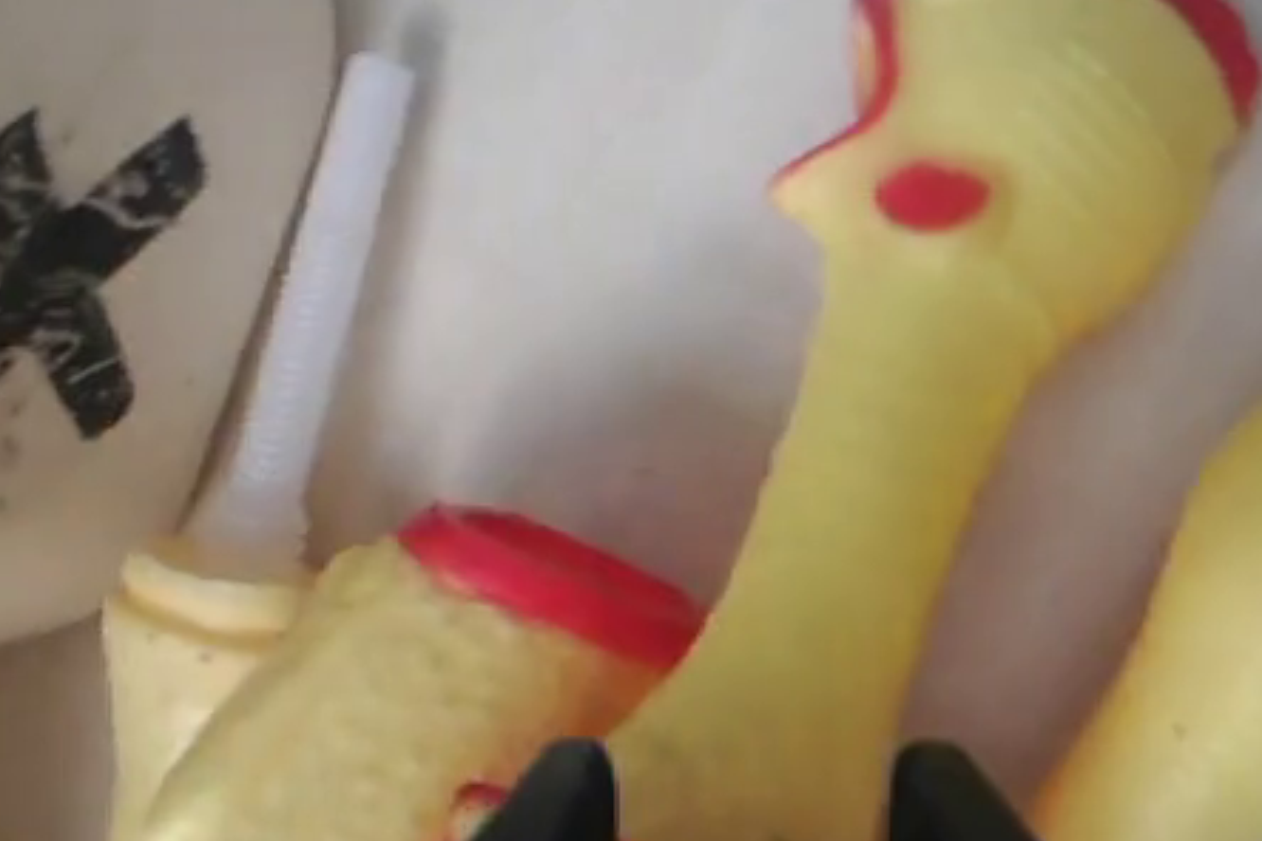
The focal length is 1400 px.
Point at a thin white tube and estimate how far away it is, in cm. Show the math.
Location: (248, 518)
Edge pixels: (238, 561), (406, 69)
Apparent span = sqrt((406 - 238)^2 + (561 - 69)^2) = 520 px
True span: about 9.4 cm
Distance from the camera = focal length * true span / apparent span = 1400 * 9.4 / 520 = 25.3 cm
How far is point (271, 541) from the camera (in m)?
0.247
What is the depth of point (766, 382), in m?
0.235
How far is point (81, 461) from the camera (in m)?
0.240
